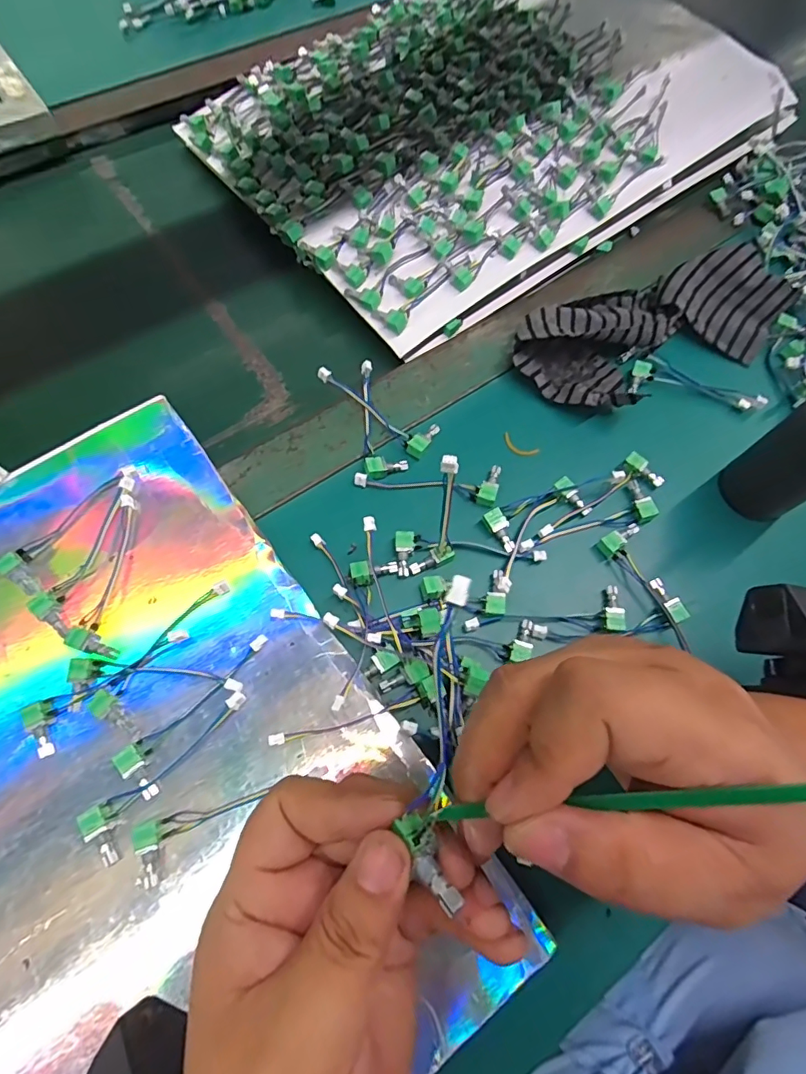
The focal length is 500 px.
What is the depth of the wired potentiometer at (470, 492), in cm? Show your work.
Opposite edges: (353, 483), (499, 478)
True size ~ 9.6 cm
Apparent size = sqrt((499 - 353)**2 + (483 - 478)**2) = 146 px
Distance from the camera = focal length * true size / apparent size = 500 * 9.6 / 146 = 32.9 cm
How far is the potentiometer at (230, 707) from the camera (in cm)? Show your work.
Opposite edges: (117, 771), (267, 643)
True size ~ 10.3 cm
Apparent size = sqrt((267 - 117)**2 + (771 - 643)**2) = 197 px
Distance from the camera = focal length * true size / apparent size = 500 * 10.3 / 197 = 26.1 cm
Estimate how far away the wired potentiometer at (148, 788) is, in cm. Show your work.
Opposite edges: (227, 679), (113, 863)
True size ~ 10.8 cm
Apparent size = sqrt((227 - 113)**2 + (863 - 679)**2) = 216 px
Distance from the camera = focal length * true size / apparent size = 500 * 10.8 / 216 = 25.0 cm
